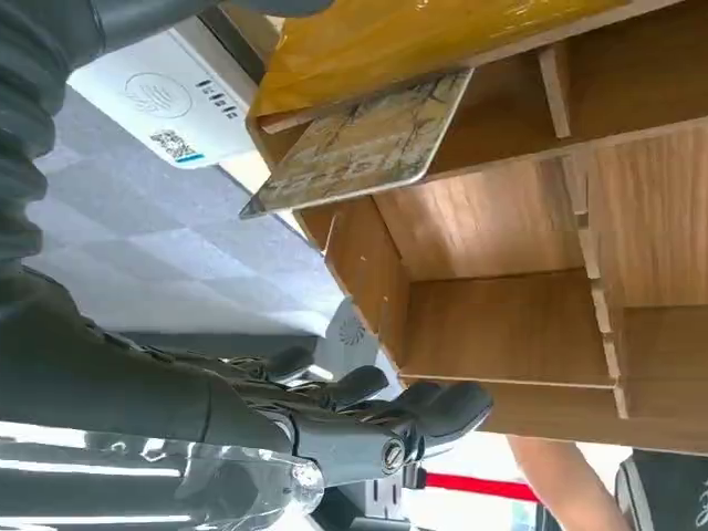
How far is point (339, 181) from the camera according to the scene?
0.367ft

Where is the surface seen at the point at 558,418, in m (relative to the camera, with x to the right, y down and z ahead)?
(0.091, 0.069, 0.211)

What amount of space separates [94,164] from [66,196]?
43.7 centimetres

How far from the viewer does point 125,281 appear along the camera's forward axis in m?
3.25

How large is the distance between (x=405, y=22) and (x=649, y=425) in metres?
0.18

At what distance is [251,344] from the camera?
3.92 meters

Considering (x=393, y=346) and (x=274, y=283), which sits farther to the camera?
(x=274, y=283)

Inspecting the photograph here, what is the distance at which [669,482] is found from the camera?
79.8 cm

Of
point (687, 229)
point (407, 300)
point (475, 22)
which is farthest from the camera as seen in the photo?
point (407, 300)

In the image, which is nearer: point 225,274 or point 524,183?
point 524,183

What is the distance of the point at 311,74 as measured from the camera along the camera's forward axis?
6.44 inches

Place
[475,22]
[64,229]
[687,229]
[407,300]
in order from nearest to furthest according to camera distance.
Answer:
[475,22] → [687,229] → [407,300] → [64,229]

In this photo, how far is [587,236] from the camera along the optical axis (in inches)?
5.74

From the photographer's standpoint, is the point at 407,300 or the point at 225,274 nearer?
the point at 407,300

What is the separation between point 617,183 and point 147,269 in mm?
3082

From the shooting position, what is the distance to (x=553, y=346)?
20.0cm

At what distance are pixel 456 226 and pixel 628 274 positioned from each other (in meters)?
0.08

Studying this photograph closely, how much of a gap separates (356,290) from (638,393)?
5.00 inches

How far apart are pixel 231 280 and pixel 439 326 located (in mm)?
2693

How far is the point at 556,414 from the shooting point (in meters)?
0.21

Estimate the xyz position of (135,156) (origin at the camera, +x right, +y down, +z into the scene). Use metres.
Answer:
(-0.812, -0.406, 1.793)

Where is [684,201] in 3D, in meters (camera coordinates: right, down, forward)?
(0.123, -0.024, 0.174)

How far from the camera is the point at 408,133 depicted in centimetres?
11.4
